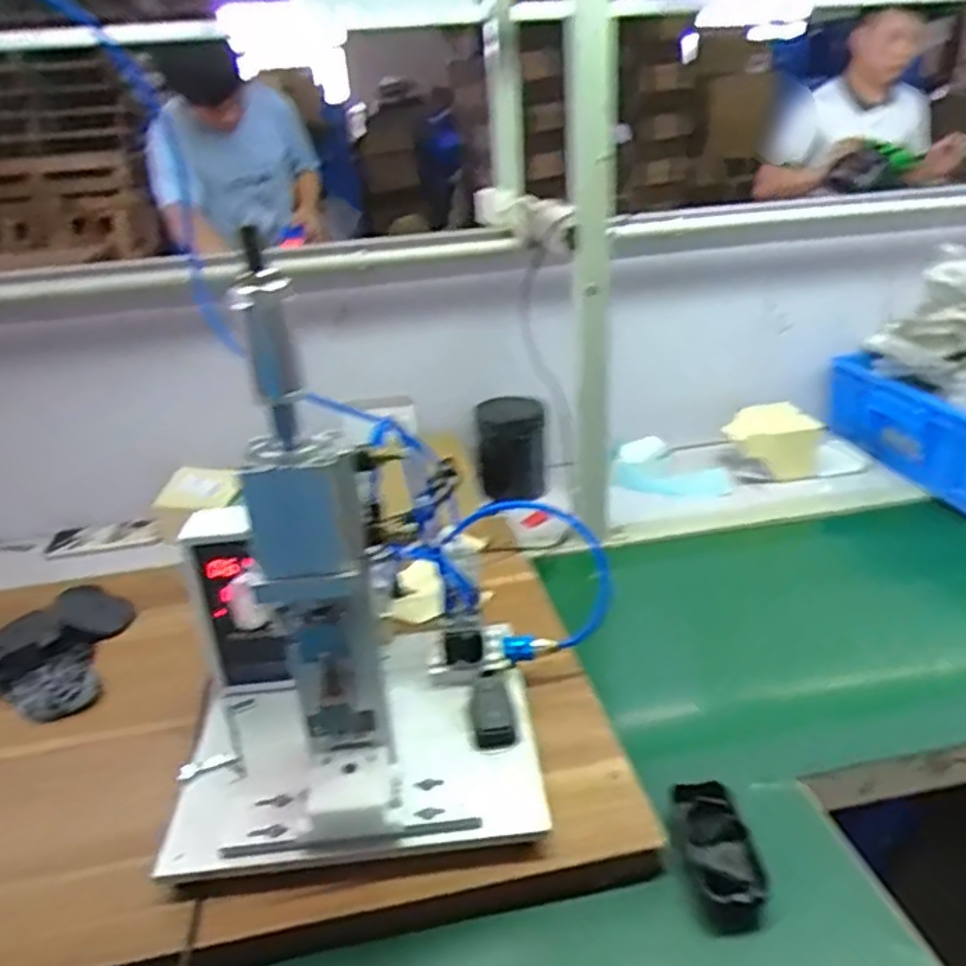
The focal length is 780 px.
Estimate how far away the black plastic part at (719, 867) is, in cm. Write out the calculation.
Endpoints: (691, 783), (747, 932)
Physical size ≈ 12.5 cm
Apparent size = √((747 - 691)² + (932 - 783)²) = 159 px
Depth = focal length × physical size / apparent size = 780 × 12.5 / 159 = 61.3 cm
